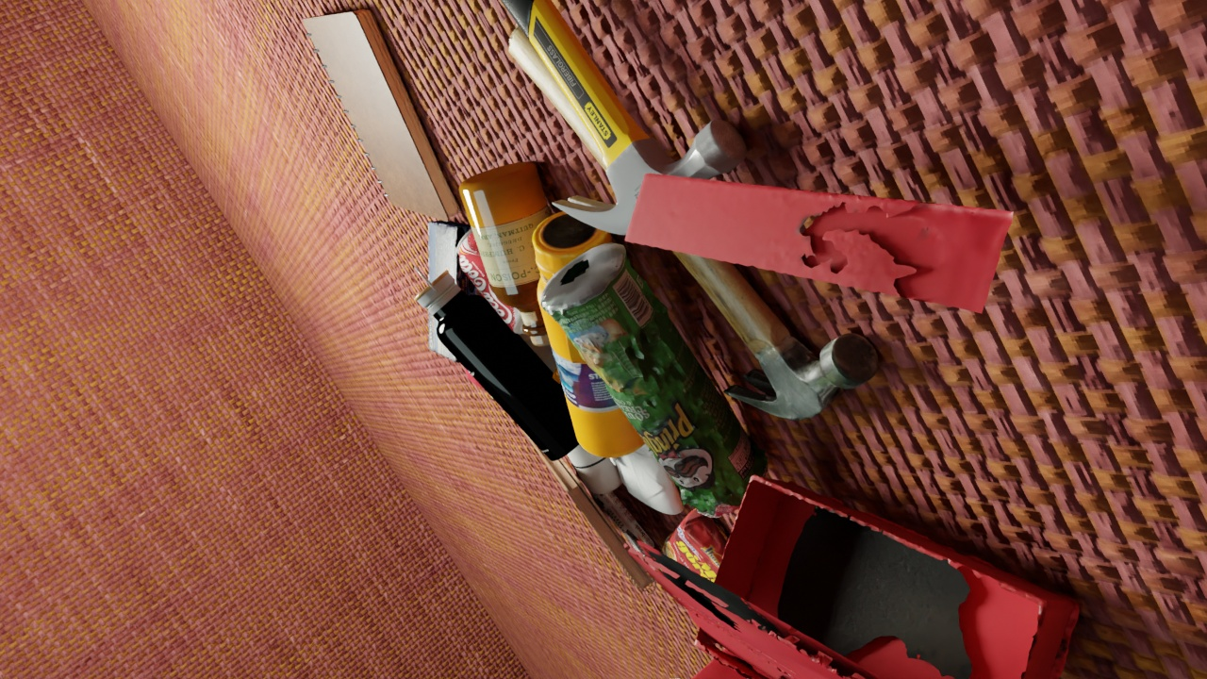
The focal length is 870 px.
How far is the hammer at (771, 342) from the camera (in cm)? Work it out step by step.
Opposite edges: (508, 47), (873, 375)
Actual span parallel to the image plane ≈ 33.2 cm
Apparent span = √((873 - 508)² + (375 - 47)²) = 491 px
Depth = focal length · actual span / apparent span = 870 · 33.2 / 491 = 58.8 cm
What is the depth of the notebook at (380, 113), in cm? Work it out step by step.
Opposite edges: (338, 13), (432, 219)
Actual span parallel to the image plane ≈ 24.5 cm
Apparent span = √((432 - 338)² + (219 - 13)²) = 226 px
Depth = focal length · actual span / apparent span = 870 · 24.5 / 226 = 94.3 cm
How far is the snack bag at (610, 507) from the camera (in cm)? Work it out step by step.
Opposite edges: (605, 459), (653, 545)
Actual span parallel to the image plane ≈ 12.2 cm
Apparent span = √((653 - 605)² + (545 - 459)²) = 98 px
Depth = focal length · actual span / apparent span = 870 · 12.2 / 98 = 108.3 cm
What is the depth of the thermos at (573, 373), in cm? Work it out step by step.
Opposite edges: (566, 213), (604, 457)
Actual span parallel to the image plane ≈ 20.8 cm
Apparent span = √((604 - 566)² + (457 - 213)²) = 247 px
Depth = focal length · actual span / apparent span = 870 · 20.8 / 247 = 73.3 cm
